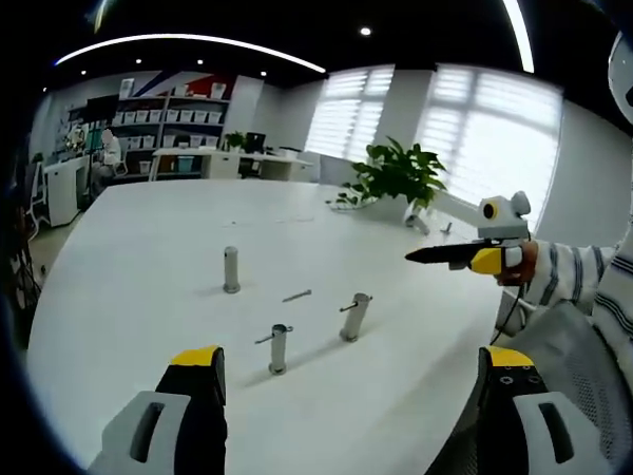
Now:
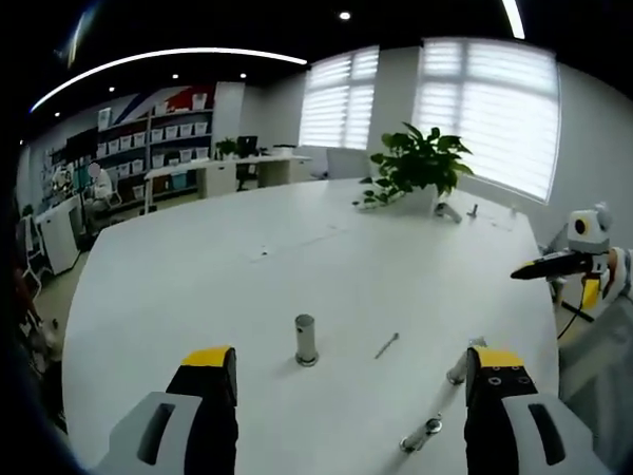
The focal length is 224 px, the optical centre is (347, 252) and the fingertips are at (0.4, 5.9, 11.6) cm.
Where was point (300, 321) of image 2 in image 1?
[227, 252]
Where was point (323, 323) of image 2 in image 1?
[257, 275]
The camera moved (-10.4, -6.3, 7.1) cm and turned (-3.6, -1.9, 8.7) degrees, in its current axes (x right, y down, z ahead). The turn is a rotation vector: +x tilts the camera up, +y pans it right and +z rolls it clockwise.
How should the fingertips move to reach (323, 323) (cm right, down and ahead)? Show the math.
In image 1: (257, 275)
Lens distortion: too large to triangulate
Depth by eye ≈ 29.0 cm
Right of the camera ≈ -3.3 cm
Down from the camera ≈ 9.5 cm
From the fingertips = (right, down, depth) - fingertips = (-3.3, 9.5, 29.0) - (0.4, 5.9, 11.6) = (-3.7, 3.6, 17.4) cm
Between the fingers? no
